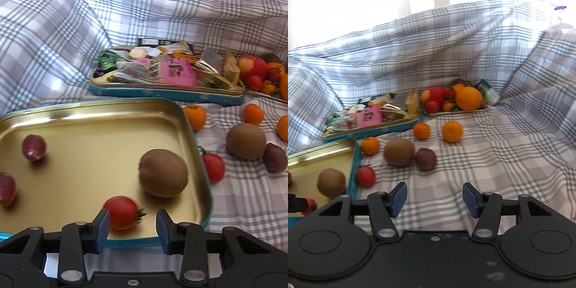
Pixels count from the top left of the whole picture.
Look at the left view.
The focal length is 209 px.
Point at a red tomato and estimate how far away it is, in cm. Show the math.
Pixel: (121, 213)
Endpoints: (118, 195), (131, 227)
Size in the image = sqrt((131 - 118)**2 + (227 - 195)**2) = 35 px
Actual size ~ 3.4 cm
Distance from the camera = focal length * actual size / size in the image = 209 * 3.4 / 35 = 20.3 cm
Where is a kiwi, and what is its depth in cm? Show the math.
Pixel: (163, 172)
Endpoints: (138, 173), (188, 173)
Size in the image = 188 - 138 = 50 px
Actual size ~ 5.2 cm
Distance from the camera = focal length * actual size / size in the image = 209 * 5.2 / 50 = 21.7 cm
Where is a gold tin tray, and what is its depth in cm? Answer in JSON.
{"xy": [82, 129], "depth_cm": 30.5}
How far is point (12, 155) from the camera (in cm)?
27.6
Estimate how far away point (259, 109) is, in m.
0.301
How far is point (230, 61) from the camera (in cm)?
36.5
